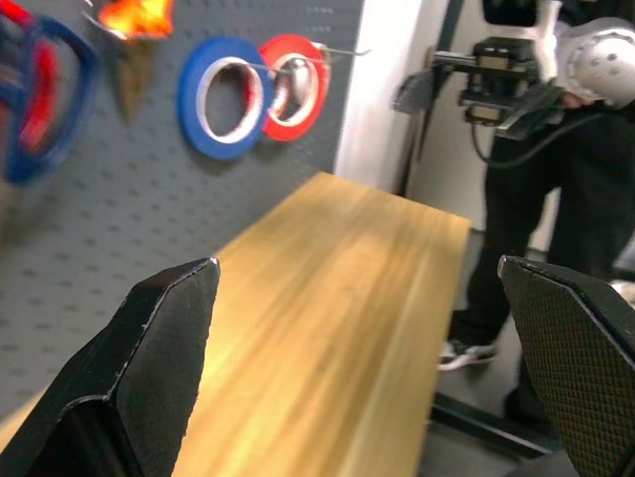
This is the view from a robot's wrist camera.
distance camera to the spot at pixel (254, 53) (centimetres):
39.8
distance camera to the spot at pixel (615, 70) (centimetres):
32.1
distance camera to the spot at pixel (572, 446) (centimetres):
7.5
